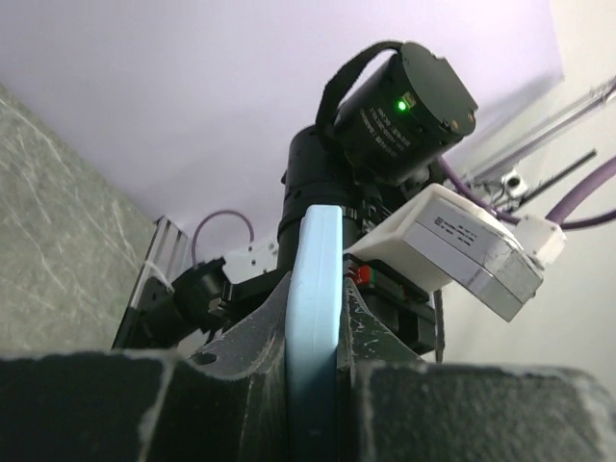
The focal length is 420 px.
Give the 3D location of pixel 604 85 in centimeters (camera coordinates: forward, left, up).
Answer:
(78.6, -59.7, 29.4)

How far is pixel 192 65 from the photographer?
0.692 metres

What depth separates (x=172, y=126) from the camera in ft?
2.422

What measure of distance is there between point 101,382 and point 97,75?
0.768 m

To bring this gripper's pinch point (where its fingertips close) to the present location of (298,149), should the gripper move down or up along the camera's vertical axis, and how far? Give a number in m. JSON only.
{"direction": "up", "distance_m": 0.069}

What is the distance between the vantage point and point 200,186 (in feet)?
2.628

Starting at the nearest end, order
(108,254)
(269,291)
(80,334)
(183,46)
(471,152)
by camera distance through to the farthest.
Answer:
(269,291) < (80,334) < (108,254) < (183,46) < (471,152)

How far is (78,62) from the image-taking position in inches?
26.43

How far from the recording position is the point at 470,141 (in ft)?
2.886

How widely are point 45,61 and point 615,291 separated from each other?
5.444ft

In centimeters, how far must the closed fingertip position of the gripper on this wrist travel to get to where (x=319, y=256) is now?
5.0

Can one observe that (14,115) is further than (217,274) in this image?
Yes

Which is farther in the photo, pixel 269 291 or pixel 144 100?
pixel 144 100

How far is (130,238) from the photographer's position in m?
0.690

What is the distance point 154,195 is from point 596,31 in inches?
37.61

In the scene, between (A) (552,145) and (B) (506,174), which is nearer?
(B) (506,174)

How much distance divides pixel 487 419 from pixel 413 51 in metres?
0.203

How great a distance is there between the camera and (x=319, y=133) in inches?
9.91

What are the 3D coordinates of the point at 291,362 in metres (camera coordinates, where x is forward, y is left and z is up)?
(0.073, 0.003, -0.023)

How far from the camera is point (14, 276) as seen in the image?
18.25 inches

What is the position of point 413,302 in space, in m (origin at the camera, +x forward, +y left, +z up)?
(0.192, -0.050, -0.034)

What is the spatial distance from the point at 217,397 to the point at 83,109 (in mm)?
788

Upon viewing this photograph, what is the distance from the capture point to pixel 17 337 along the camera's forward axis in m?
0.424

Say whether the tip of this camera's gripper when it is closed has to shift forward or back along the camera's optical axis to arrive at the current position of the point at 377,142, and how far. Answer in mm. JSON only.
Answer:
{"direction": "forward", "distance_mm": 61}

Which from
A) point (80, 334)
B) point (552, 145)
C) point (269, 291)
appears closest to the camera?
point (269, 291)

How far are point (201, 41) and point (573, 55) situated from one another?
75.4 cm

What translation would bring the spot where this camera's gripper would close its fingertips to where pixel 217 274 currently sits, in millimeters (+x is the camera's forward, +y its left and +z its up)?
(391, 120, -38)
